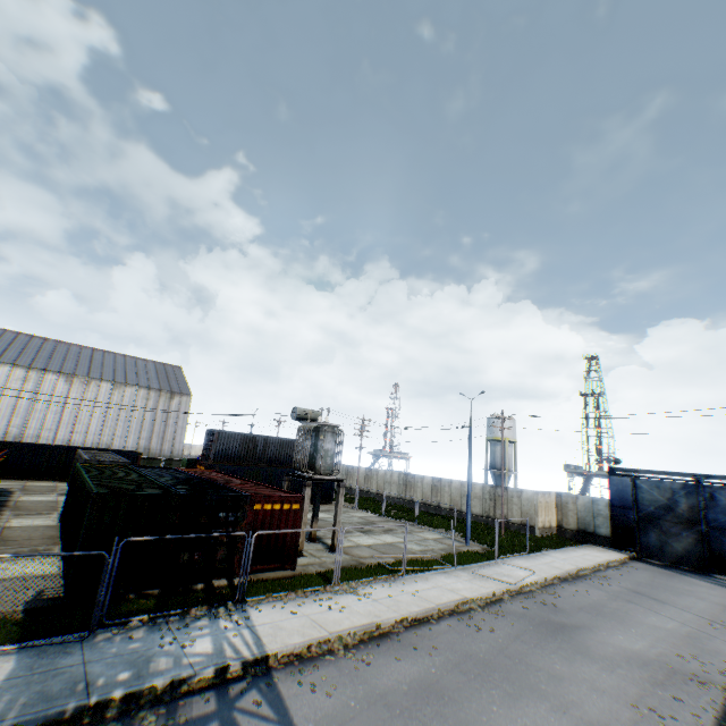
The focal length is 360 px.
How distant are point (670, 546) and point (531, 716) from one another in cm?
2595

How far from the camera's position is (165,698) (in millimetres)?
7414

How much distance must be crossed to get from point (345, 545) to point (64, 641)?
14.2 metres

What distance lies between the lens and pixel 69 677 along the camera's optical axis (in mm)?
7430

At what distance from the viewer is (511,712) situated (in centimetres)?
806

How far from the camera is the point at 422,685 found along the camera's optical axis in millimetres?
8711

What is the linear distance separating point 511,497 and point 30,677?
32.0m

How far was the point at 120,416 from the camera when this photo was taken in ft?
159

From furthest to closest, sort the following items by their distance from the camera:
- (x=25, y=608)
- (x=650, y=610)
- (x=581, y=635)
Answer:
(x=650, y=610) → (x=581, y=635) → (x=25, y=608)

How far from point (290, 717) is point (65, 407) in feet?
170

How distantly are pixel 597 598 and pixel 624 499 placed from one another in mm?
15429

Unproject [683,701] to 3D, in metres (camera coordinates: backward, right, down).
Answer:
(-9.16, 8.09, 8.55)

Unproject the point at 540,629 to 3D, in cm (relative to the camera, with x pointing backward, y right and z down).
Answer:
(-1260, 616, 923)

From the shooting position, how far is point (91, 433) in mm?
45688

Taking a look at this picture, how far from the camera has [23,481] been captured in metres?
31.1

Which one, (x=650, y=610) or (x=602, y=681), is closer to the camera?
(x=602, y=681)

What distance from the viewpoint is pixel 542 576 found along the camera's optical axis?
18.3m

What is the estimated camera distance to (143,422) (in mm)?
49875

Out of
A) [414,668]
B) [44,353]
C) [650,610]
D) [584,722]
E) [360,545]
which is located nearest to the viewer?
[584,722]

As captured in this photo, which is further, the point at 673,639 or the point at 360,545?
the point at 360,545

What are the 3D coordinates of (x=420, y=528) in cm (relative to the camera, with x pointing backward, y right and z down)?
(-2844, 449, 1293)

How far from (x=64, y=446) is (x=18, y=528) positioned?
22.0 metres

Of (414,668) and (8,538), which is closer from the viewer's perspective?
(414,668)
